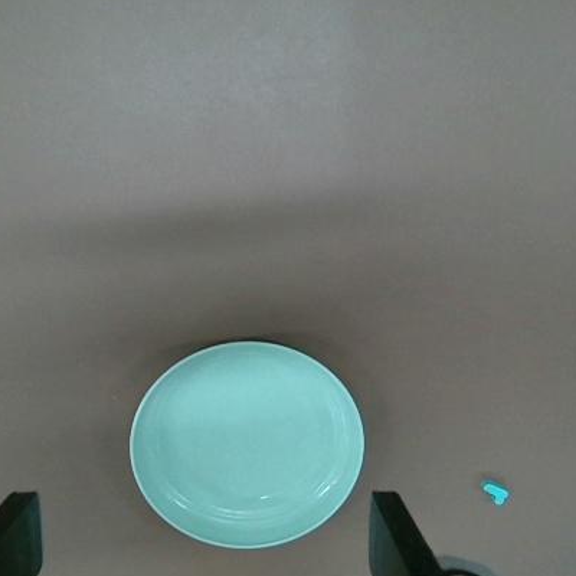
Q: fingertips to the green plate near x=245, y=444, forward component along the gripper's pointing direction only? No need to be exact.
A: 0.32 m in the pointing direction.
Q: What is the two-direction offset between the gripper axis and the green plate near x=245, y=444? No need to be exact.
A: Shift 0.01 m to the right and 0.10 m down.
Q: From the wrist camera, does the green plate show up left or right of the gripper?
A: The green plate? right.
